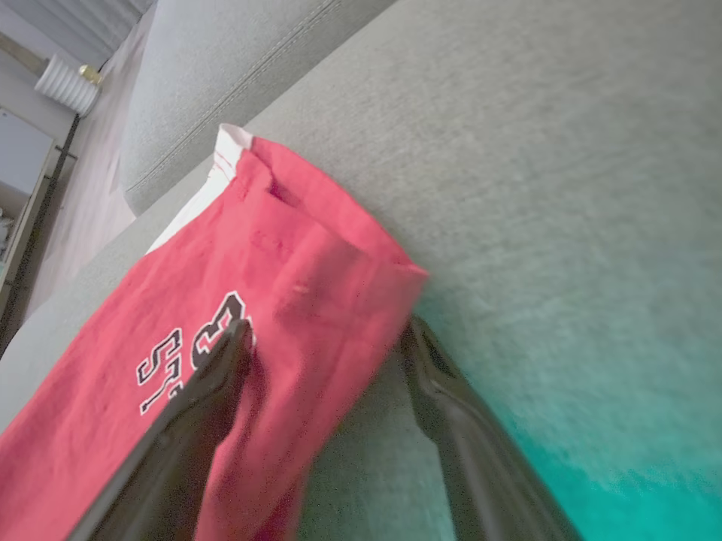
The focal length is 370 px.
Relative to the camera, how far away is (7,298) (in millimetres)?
1853

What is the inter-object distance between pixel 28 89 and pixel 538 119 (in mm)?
3706

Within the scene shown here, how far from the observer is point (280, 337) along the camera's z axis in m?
0.090

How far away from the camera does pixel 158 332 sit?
14.4cm

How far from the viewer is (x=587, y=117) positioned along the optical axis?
0.102 meters

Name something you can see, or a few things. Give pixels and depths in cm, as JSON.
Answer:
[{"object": "red fabric", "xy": [261, 279], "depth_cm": 11.9}]

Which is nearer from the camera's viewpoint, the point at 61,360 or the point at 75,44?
the point at 61,360

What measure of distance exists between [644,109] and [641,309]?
0.164ft

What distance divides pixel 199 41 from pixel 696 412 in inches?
19.64

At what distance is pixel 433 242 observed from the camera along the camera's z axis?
0.359 ft

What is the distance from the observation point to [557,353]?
81 millimetres

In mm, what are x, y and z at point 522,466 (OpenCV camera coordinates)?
(28, 34, 64)

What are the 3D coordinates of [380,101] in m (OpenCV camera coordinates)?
(0.008, -0.068, 0.156)

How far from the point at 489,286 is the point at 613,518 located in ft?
0.169

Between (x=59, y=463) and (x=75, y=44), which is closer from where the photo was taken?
(x=59, y=463)

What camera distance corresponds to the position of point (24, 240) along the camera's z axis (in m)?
2.001

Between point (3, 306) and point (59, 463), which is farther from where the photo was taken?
point (3, 306)

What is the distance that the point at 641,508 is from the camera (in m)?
0.064
